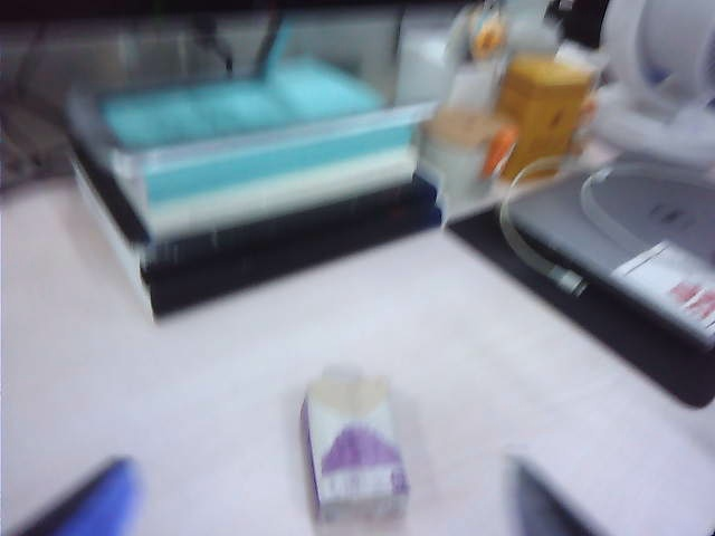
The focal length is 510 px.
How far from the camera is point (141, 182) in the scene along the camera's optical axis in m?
0.35

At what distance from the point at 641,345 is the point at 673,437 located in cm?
8.4

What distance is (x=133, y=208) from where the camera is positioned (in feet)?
1.31

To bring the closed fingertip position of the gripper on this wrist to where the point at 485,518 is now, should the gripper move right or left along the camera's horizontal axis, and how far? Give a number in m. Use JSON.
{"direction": "right", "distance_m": 0.076}

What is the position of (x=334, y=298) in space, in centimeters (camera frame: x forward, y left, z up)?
(41.8, 2.7, -2.4)

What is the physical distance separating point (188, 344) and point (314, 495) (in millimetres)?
144

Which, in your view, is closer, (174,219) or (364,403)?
(364,403)

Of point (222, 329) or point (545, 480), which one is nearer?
point (545, 480)

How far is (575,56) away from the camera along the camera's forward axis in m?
0.64

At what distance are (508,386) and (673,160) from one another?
0.48m

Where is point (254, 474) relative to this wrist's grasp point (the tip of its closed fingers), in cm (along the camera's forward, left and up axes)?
(19.6, 5.5, -7.9)

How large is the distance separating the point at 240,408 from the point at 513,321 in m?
0.23

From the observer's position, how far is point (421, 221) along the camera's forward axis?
0.50 m

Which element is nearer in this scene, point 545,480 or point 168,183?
point 545,480

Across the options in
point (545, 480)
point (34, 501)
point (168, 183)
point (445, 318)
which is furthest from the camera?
point (445, 318)

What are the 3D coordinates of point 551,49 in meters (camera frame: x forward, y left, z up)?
(0.605, -0.218, 0.261)

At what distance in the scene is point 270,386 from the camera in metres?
0.34

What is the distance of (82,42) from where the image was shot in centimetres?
44.7

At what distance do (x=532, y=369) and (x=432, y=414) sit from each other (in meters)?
0.09

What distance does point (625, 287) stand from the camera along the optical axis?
43.8cm

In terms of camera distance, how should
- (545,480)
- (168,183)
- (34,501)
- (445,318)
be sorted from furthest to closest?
(445,318) > (168,183) > (545,480) > (34,501)

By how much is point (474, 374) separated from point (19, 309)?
335mm

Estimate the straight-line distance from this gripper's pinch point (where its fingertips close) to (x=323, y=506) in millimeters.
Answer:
189

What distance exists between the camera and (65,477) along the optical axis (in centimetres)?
27.7

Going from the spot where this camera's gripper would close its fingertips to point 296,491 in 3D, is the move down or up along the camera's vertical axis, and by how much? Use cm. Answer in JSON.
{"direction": "down", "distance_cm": 8.7}

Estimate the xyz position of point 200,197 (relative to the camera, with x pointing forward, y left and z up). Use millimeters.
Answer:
(385, 126, 55)

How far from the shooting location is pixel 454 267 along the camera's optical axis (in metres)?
0.47
